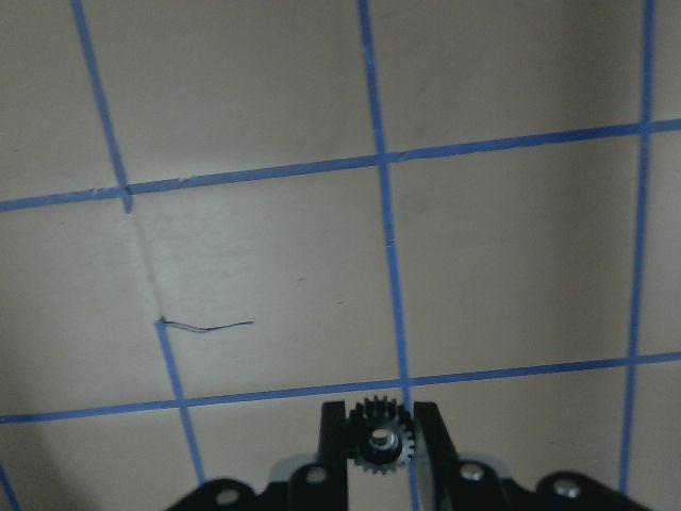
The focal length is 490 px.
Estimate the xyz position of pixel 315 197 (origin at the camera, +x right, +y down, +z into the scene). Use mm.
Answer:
(-26, -55, 471)

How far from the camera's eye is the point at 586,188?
464 mm

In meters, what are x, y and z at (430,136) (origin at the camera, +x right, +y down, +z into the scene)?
(0.080, -0.108, 0.451)

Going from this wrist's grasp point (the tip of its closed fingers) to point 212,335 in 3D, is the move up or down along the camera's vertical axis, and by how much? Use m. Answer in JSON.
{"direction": "down", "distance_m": 0.027}

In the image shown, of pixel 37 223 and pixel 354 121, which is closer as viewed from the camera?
pixel 354 121

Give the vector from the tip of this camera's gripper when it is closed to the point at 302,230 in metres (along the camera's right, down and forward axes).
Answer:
(-0.051, -0.082, 0.321)

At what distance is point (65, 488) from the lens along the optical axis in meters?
0.59

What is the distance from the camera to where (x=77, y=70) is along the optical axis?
0.44 meters

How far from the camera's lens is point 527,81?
1.427 feet

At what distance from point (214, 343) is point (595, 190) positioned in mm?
407

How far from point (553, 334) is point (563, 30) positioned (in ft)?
0.95

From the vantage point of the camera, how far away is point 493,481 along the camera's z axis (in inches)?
4.33

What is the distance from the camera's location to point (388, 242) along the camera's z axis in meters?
0.48

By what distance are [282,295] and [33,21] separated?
328mm

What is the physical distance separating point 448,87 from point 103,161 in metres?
0.32

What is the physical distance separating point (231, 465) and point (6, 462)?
26.7cm

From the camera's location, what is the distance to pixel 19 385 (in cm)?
54.3

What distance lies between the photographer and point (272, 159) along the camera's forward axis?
460 mm

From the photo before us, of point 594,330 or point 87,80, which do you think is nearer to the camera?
point 87,80

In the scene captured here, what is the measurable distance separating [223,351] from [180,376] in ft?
0.19

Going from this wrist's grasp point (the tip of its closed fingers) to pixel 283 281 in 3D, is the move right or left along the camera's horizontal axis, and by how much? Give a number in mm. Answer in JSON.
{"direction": "left", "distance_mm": 71}

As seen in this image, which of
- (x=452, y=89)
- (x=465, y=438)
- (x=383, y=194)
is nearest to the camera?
(x=452, y=89)

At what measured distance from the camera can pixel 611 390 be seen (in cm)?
53.2

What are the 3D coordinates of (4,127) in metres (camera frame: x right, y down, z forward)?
(-0.311, -0.118, 0.453)

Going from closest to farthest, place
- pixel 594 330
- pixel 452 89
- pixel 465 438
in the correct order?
pixel 452 89, pixel 594 330, pixel 465 438

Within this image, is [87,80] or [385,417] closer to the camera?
[385,417]

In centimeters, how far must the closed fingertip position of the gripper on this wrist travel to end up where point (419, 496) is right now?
48.3
